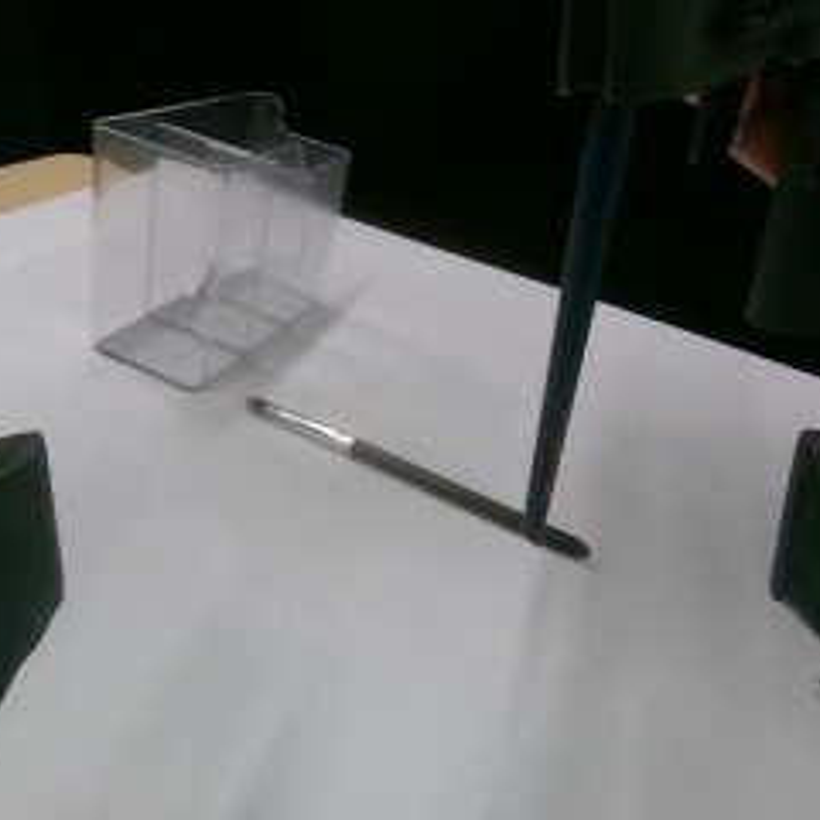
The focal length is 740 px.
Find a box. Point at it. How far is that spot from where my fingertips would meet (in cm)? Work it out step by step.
Where the fingertips would meet: at (405, 459), depth ≈ 11.4 cm
Box: at (216, 230), depth ≈ 28.4 cm
Forward = object depth − fingertip depth = 28.4 − 11.4 = 17.0 cm
Right of the fingertips ≈ -5.8 cm
Down from the fingertips ≈ -7.6 cm
Straight-line distance = √(forward² + right² + down²) = √(17.0² + (-5.8)² + (-7.6)²) = 19.5 cm
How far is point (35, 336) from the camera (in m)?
0.334
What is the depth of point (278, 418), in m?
0.317
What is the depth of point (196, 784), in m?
0.183
